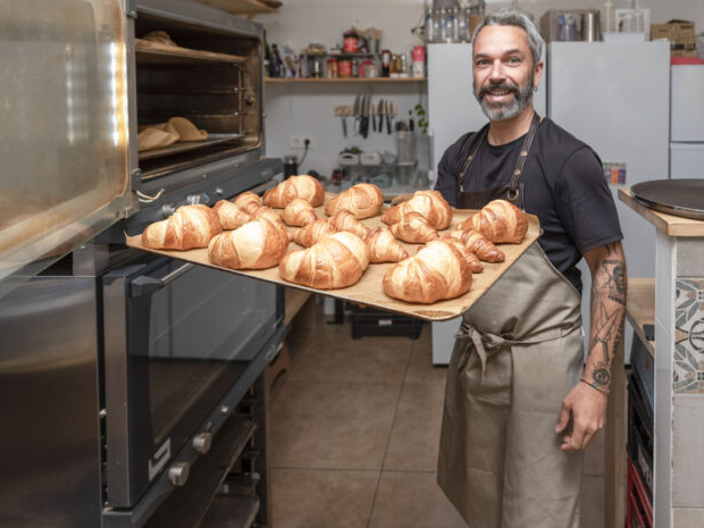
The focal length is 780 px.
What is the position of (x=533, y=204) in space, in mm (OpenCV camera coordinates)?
(417, -136, 1788)

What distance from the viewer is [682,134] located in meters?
4.13

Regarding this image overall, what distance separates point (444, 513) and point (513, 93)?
169cm

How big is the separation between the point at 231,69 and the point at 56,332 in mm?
1360

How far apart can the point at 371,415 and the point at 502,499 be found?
185 centimetres

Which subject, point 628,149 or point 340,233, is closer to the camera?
point 340,233

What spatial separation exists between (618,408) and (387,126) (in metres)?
3.46

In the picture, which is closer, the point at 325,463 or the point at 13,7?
the point at 13,7

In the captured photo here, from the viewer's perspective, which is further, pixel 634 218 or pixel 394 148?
pixel 394 148

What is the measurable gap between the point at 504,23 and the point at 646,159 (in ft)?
8.60

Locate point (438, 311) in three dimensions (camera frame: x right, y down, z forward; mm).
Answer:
(124, 68, 1111)

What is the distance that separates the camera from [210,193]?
1.80 m

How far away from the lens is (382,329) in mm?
4945

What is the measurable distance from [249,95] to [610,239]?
122 cm

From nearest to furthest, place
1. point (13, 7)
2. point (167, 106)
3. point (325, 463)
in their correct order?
point (13, 7) → point (167, 106) → point (325, 463)

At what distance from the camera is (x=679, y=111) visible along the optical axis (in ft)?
13.5

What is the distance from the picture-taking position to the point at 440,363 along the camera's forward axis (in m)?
4.39

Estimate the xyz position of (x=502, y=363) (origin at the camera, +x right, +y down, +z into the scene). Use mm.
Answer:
(361, 240, 1862)

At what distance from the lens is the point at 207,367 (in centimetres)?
185

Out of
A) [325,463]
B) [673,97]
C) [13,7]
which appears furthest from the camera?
[673,97]

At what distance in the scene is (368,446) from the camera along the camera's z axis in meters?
3.42

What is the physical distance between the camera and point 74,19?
1092 mm

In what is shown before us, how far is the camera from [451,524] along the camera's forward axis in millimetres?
2791
